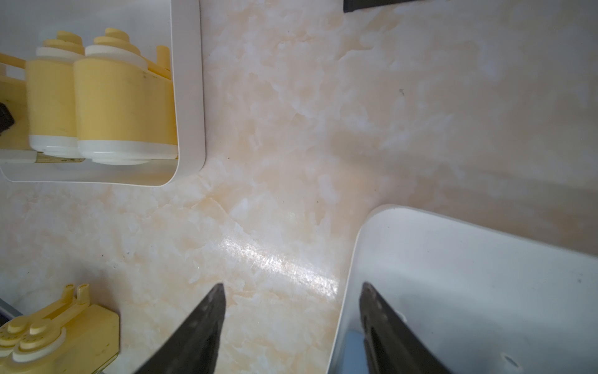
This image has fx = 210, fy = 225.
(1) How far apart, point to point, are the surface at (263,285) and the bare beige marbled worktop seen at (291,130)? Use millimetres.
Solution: About 142 millimetres
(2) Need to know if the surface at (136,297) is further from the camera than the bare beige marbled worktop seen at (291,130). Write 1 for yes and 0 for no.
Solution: 1
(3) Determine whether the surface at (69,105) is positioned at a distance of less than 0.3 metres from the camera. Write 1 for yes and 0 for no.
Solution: 1
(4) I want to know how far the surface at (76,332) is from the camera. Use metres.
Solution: About 0.231 metres
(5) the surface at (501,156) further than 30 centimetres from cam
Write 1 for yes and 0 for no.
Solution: 0
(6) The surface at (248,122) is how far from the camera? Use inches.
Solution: About 7.8 inches
